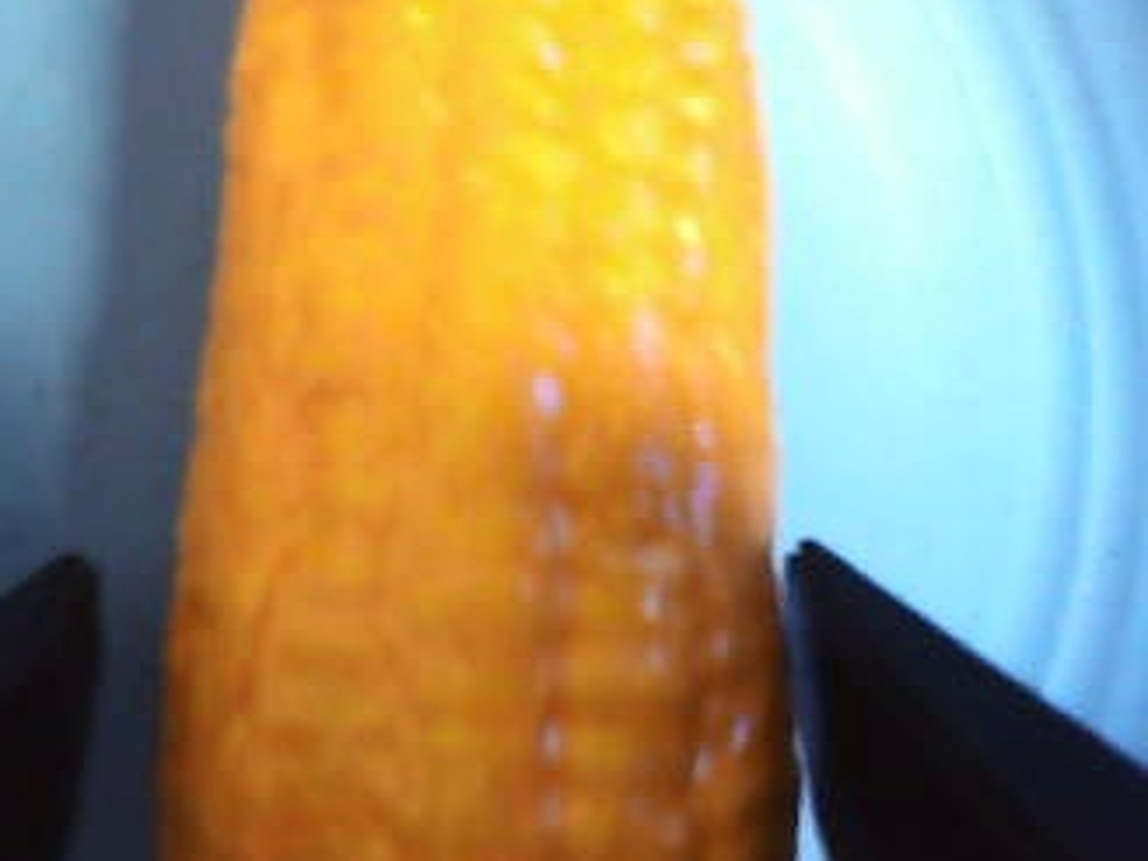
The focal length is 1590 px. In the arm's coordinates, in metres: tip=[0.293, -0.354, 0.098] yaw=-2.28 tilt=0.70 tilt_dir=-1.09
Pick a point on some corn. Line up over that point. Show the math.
Corn: at (470, 355)
Spot straight below the gripper: (459, 594)
Error right in the picture: about -0.005 m
Error up in the picture: about 0.015 m
Picture right, in the arm's axes = (cos(yaw), sin(yaw)) = (cos(-2.28), sin(-2.28)) = (-0.651, -0.759)
Picture up, in the arm's axes = (-sin(yaw), cos(yaw)) = (0.759, -0.651)
Move = error right * picture right + error up * picture up = -0.005 * (-0.651, -0.759) + 0.015 * (0.759, -0.651) = (0.015, -0.006) m
New position = tip + move = (0.293, -0.354) + (0.015, -0.006) = (0.308, -0.360) m
Distance to move = sqrt(0.015^2 + (-0.006)^2) = 0.016 m
Lined up to begin with (within 0.02 m)? 0.016 < 0.02, so yes
